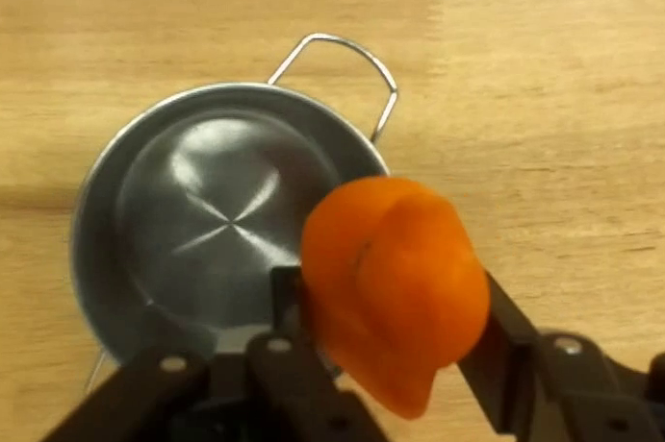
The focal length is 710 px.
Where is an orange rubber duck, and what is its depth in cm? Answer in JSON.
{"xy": [402, 284], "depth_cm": 13.6}
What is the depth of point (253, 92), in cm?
19.6
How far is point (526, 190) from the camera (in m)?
0.27
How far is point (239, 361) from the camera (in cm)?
13.0
